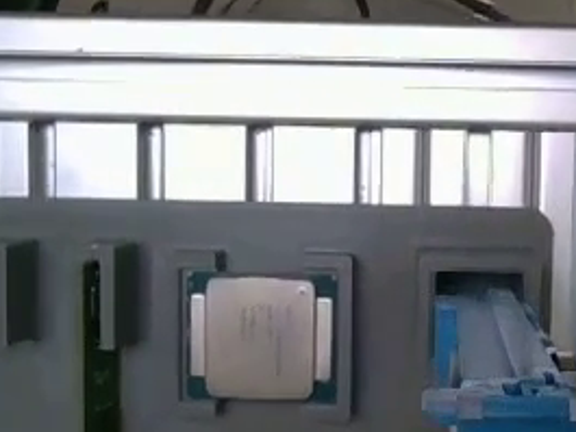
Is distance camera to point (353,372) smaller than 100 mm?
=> No.
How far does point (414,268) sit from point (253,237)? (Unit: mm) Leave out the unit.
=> 58
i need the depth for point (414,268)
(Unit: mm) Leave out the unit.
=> 300
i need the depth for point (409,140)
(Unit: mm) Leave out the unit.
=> 308
